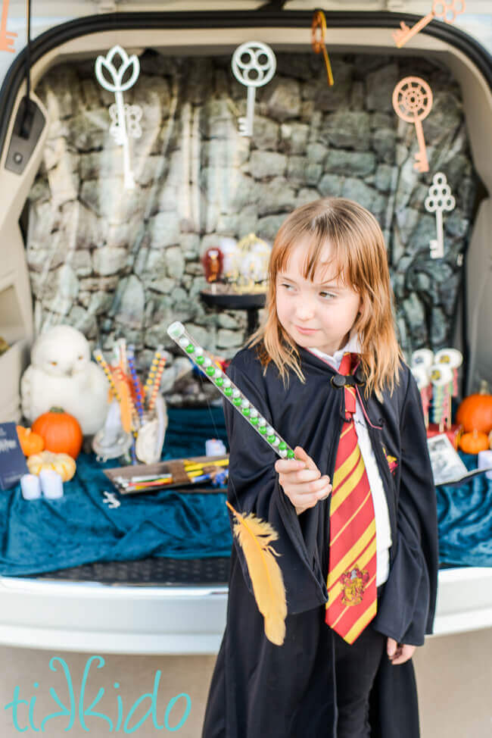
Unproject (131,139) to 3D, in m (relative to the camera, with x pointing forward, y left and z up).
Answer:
(3.08, 0.51, 1.01)

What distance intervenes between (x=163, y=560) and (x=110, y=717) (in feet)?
1.47

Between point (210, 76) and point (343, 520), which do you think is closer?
point (343, 520)

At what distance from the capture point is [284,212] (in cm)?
338

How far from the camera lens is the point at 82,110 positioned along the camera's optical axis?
9.81 ft

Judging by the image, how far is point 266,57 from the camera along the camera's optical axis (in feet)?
9.39

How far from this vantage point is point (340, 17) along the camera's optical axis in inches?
100.0

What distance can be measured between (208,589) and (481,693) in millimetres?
819

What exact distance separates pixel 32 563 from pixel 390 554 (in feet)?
3.87

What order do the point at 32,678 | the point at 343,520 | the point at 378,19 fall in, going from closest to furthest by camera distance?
the point at 343,520, the point at 32,678, the point at 378,19

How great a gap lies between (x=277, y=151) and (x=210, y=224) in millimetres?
465

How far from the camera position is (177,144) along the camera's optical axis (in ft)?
10.5

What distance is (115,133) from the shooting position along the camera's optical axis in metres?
2.76

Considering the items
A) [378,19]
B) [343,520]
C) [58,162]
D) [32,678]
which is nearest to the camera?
[343,520]

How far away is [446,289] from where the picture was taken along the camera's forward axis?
334 centimetres

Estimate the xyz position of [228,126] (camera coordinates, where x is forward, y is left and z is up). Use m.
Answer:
(3.18, 0.08, 1.11)

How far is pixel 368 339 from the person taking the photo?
1271mm

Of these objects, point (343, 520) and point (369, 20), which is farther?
point (369, 20)

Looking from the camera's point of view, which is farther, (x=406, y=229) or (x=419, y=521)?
(x=406, y=229)

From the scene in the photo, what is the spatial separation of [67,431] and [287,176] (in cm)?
159

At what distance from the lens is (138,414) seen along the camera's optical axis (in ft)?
8.77

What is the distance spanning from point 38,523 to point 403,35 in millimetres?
2109

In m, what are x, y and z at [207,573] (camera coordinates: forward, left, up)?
(2.00, 0.11, -0.59)
